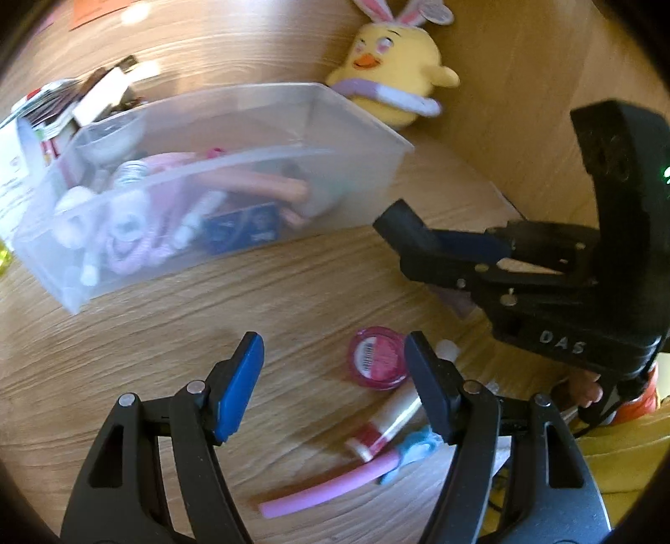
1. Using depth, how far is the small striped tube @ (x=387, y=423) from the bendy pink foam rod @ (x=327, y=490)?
4.4 cm
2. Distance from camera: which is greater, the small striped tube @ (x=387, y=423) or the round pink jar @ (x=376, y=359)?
the round pink jar
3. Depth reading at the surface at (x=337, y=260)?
17.8 cm
